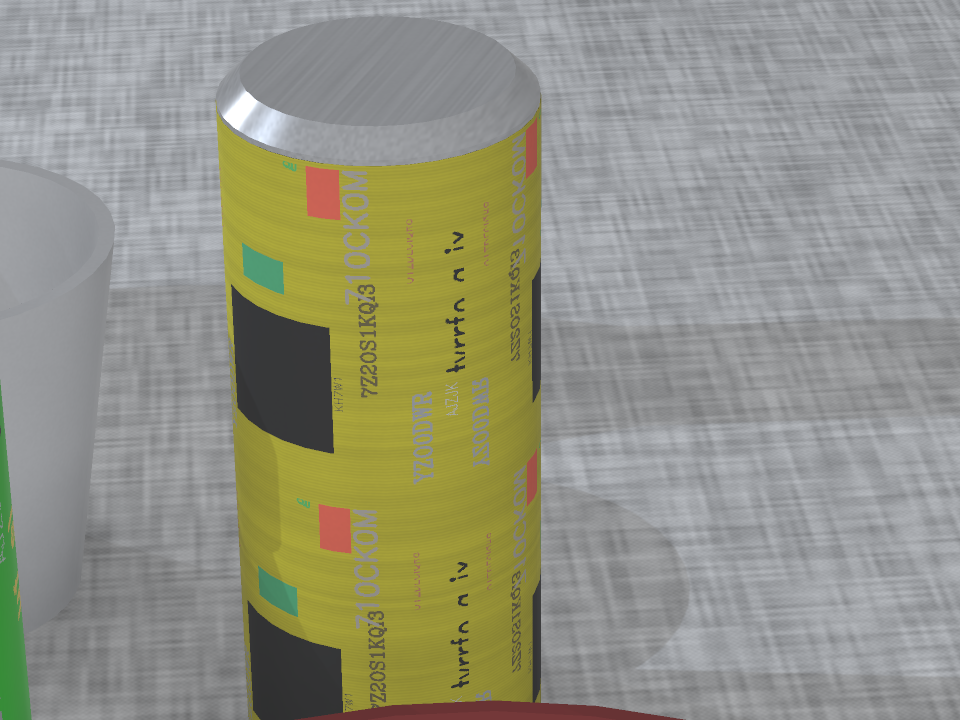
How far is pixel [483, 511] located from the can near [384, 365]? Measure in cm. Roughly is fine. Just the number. 4
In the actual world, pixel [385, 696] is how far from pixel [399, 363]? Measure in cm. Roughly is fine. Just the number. 6
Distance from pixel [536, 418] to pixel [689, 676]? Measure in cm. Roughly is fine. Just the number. 8
